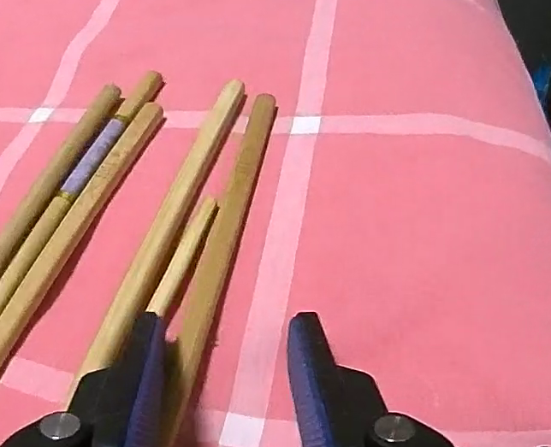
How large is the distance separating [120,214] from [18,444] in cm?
9.7

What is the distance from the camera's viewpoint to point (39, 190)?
6.31 inches

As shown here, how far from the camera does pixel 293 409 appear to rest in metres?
0.12

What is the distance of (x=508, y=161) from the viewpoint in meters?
0.17

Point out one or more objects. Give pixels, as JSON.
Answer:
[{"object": "pale paper band", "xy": [92, 156]}]

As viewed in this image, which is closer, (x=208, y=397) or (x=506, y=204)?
(x=208, y=397)

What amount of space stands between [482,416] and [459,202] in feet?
0.22

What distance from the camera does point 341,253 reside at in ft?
0.49

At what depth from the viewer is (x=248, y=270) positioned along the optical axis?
14.6 cm

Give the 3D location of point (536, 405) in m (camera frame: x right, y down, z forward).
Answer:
(0.068, 0.047, 0.118)

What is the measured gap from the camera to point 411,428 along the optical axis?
0.08 meters

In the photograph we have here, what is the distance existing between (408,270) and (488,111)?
77 mm

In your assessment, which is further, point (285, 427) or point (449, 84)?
point (449, 84)

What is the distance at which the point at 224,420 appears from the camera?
0.12 m

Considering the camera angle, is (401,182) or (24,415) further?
(401,182)

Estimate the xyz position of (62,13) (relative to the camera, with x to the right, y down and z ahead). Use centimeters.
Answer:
(-10.6, -10.6, 23.5)

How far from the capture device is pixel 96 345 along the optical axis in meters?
0.13

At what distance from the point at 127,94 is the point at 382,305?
12.6 centimetres
